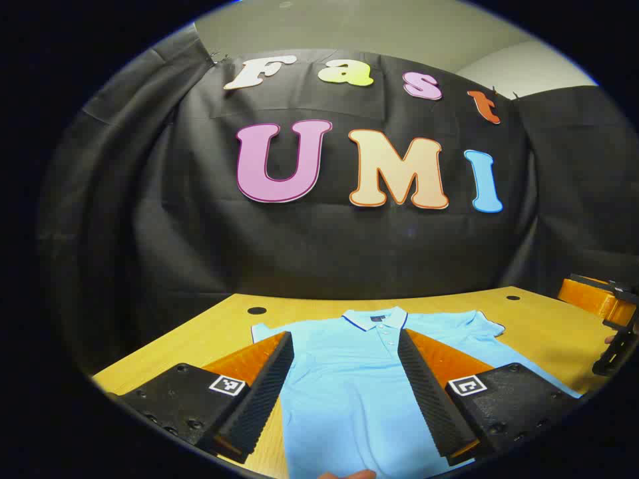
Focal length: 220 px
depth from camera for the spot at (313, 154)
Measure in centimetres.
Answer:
Estimated at 59.9 centimeters.
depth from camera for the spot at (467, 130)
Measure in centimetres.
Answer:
Estimated at 55.9 centimeters.
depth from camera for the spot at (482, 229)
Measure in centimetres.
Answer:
Estimated at 56.6 centimeters.
